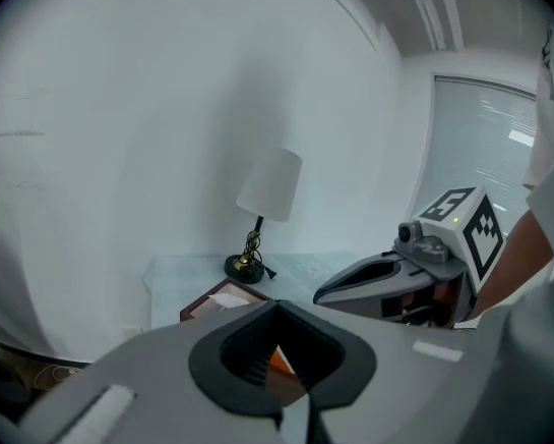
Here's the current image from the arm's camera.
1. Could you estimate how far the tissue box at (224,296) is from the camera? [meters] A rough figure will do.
Depth: 0.18 m.
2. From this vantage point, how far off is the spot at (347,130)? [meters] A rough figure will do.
About 0.66 m.
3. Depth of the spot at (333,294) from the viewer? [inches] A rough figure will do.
Somewhere near 5 in.
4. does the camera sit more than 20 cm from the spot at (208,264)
yep
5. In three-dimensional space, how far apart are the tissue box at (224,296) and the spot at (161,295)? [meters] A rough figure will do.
Best guess: 0.23 m.
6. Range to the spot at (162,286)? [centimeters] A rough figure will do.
Around 30 cm.
